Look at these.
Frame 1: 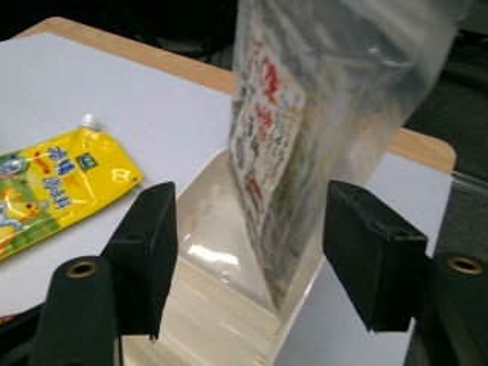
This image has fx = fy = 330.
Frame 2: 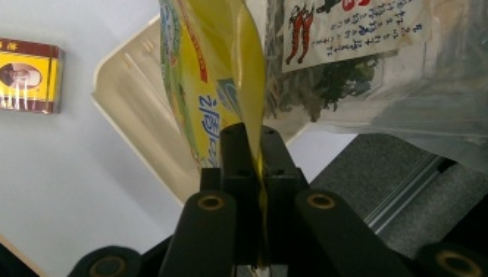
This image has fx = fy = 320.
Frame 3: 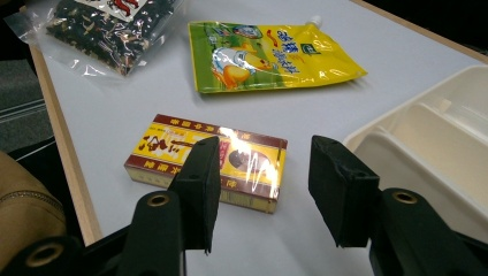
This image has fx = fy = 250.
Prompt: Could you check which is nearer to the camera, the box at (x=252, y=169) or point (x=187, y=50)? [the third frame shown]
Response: The box at (x=252, y=169), I think.

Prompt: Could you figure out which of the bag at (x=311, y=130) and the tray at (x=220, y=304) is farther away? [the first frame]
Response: The tray lies farther out.

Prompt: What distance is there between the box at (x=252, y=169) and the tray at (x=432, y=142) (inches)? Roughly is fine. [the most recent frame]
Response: 6in

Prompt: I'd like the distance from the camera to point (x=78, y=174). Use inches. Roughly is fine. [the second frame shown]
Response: About 12in.

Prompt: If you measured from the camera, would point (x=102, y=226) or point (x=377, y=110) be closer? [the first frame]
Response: That's point (x=377, y=110).

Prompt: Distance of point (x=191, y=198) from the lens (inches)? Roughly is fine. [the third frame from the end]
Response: Somewhere near 13in.

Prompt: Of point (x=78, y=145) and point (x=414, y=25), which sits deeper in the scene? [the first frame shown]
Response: Point (x=78, y=145), it's more distant.

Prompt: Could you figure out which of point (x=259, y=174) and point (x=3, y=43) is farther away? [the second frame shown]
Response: Point (x=3, y=43) is further away.

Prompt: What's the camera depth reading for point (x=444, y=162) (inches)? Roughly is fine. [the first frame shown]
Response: About 17in.

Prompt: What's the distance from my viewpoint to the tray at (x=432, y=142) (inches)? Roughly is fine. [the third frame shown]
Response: Depth: 8in.

